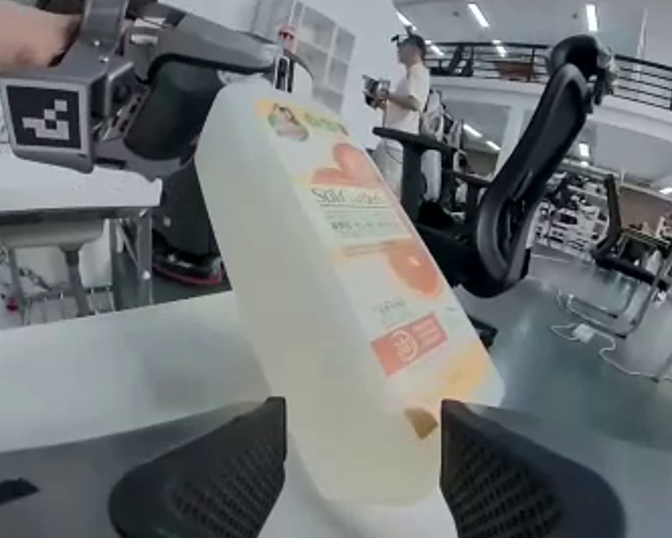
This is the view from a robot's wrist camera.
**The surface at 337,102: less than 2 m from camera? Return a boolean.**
false

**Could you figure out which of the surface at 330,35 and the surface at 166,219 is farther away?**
the surface at 330,35

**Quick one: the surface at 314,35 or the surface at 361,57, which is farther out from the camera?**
the surface at 361,57

